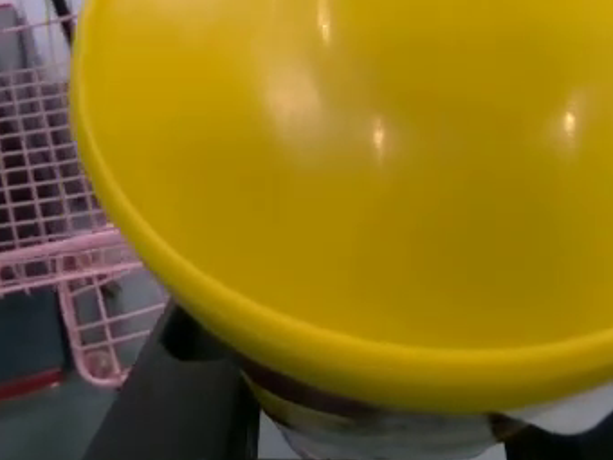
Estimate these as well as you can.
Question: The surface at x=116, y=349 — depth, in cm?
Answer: About 107.3 cm.

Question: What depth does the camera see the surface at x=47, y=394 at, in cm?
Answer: Close to 111.4 cm.

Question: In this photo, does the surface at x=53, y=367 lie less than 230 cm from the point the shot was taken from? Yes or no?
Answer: Yes.

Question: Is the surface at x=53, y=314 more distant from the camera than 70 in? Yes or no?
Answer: No.

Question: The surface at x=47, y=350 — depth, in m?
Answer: 1.026 m or so.

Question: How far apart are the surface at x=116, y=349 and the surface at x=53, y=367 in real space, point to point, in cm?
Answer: roughly 10.5 cm

